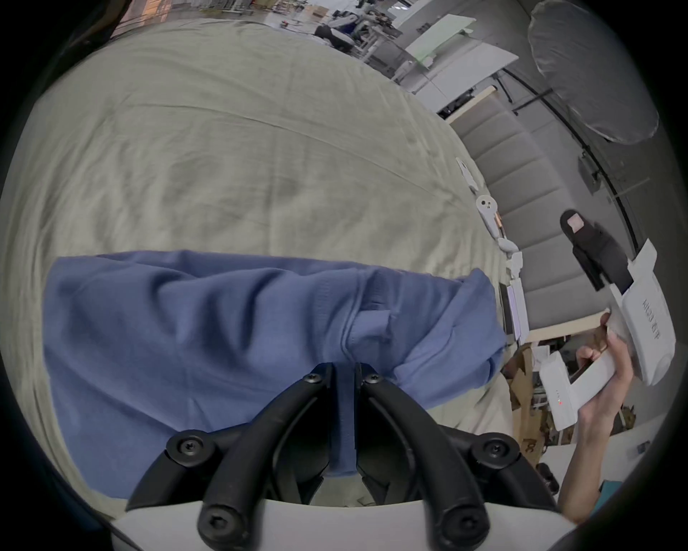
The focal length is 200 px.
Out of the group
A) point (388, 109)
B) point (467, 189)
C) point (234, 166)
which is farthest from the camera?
point (467, 189)

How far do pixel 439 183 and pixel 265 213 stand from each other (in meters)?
0.348

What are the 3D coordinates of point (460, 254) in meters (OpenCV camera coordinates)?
(0.193, -0.036, 0.302)

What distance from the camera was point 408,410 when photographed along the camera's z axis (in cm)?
6.3

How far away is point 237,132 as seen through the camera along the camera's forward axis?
0.447ft

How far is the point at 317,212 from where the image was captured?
6.43 inches

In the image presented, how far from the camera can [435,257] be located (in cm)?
24.8

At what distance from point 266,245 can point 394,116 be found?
0.439 metres

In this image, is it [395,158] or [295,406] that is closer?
[295,406]

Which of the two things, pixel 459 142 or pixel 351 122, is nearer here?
pixel 351 122

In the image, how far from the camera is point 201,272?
0.101 meters

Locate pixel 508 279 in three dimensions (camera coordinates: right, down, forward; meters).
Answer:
(0.494, 0.010, 0.487)

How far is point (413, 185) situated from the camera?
0.275 m

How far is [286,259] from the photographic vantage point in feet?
0.443

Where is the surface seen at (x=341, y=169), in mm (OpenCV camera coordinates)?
(-3, -111, 193)

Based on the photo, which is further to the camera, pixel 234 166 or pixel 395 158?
pixel 395 158

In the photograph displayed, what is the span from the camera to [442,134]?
576mm

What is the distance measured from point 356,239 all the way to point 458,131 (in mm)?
1088

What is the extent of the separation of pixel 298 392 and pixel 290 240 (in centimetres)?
10.5

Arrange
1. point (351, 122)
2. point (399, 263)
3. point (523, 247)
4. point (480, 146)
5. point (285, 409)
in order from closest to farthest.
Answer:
point (285, 409) < point (399, 263) < point (351, 122) < point (523, 247) < point (480, 146)

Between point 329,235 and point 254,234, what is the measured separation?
6.0 cm

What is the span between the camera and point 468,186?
49.8 centimetres

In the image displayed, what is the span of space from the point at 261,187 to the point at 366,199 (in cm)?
10.7
